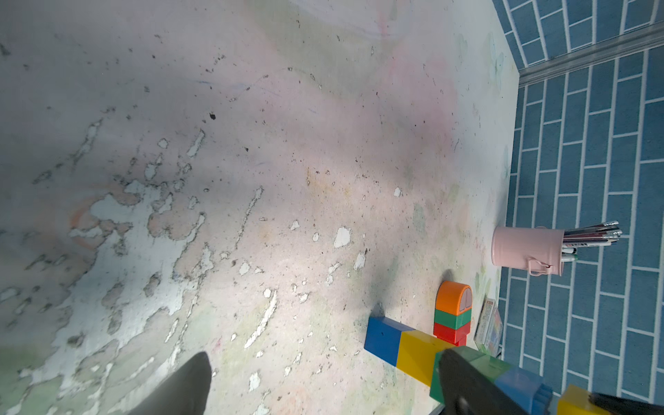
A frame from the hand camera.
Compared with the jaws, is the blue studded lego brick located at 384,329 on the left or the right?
right

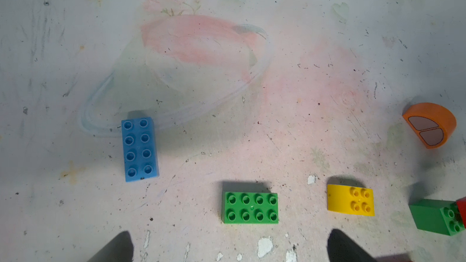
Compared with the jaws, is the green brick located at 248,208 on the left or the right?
right

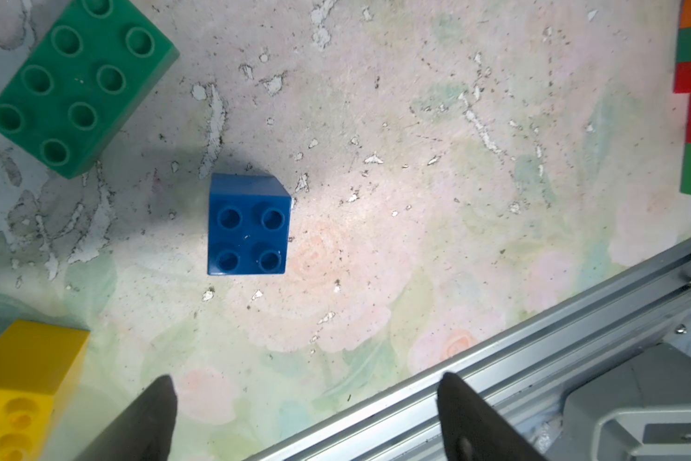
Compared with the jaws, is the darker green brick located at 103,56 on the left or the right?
left

